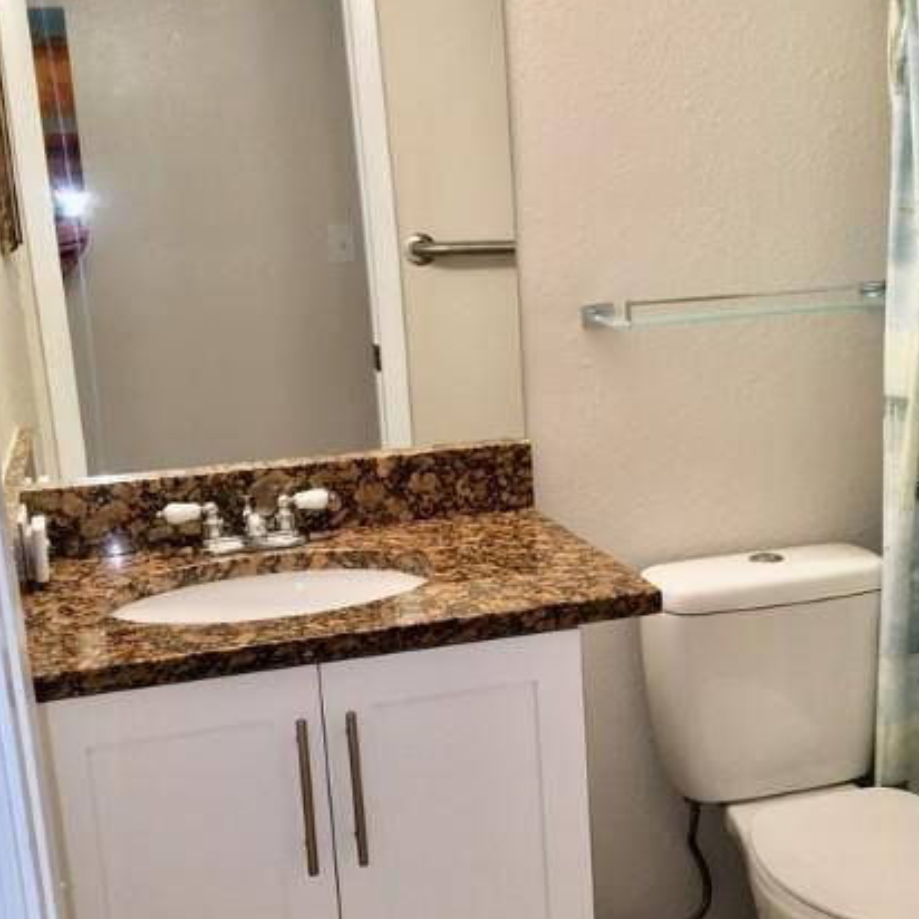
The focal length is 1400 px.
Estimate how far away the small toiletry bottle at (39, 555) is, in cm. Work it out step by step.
Endpoints: (33, 514), (43, 587)
True size: about 9.4 cm
Apparent size = sqrt((43 - 33)^2 + (587 - 514)^2) = 74 px
Depth = focal length * true size / apparent size = 1400 * 9.4 / 74 = 177.8 cm
